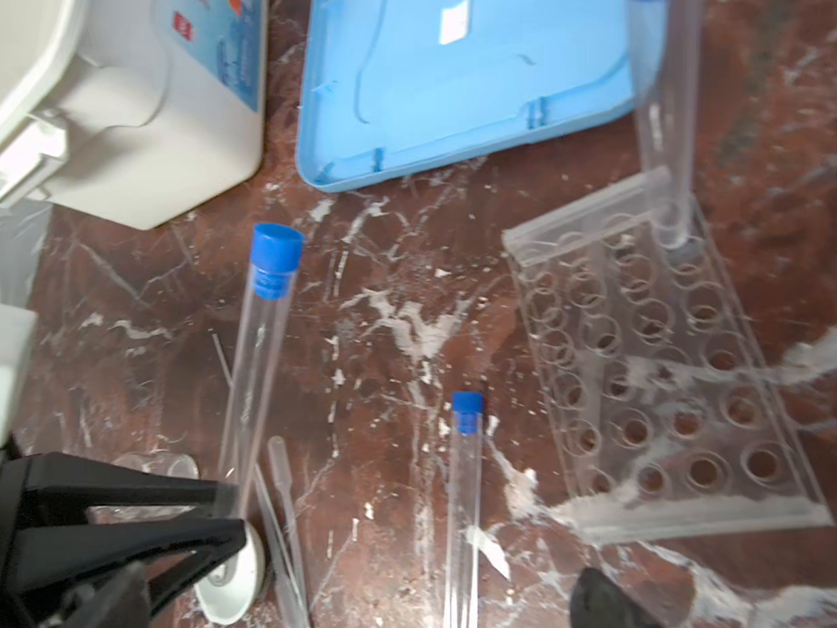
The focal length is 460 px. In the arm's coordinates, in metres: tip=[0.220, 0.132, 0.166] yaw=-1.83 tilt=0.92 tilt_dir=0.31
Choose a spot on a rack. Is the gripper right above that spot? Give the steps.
Rack: at (656, 372)
Where the gripper would land: (541, 514)
Offset right in the image ≈ 0.056 m
Offset up in the image ≈ 0.059 m
Image right, in the arm's axes = (cos(yaw), sin(yaw)) = (cos(-1.83), sin(-1.83)) = (-0.256, -0.967)
Image up, in the arm's axes = (-sin(yaw), cos(yaw)) = (0.967, -0.256)
Move = offset right · image right + offset up · image up = 0.056 · (-0.256, -0.967) + 0.059 · (0.967, -0.256) = (0.043, -0.069) m
New position = tip + move = (0.220, 0.132) + (0.043, -0.069) = (0.263, 0.063) m
Length of the move = √(0.043² + (-0.069)²) = 0.081 m
Lined up (within 0.02 m)? 0.081 ≥ 0.02, so no
